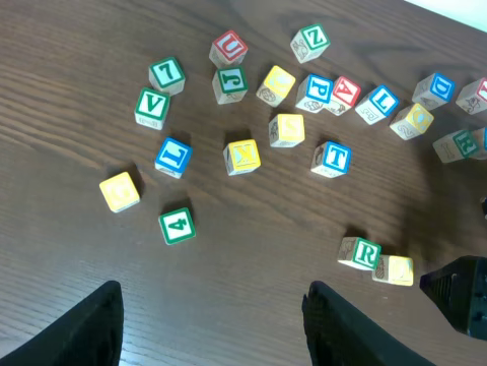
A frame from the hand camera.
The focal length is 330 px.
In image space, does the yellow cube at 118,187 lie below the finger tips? no
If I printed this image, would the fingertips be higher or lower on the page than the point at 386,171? lower
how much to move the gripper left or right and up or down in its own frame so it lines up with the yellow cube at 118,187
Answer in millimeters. left: 91 mm, then down: 74 mm
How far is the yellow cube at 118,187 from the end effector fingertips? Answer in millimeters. approx. 247 mm
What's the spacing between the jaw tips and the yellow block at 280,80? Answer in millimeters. approx. 325 mm
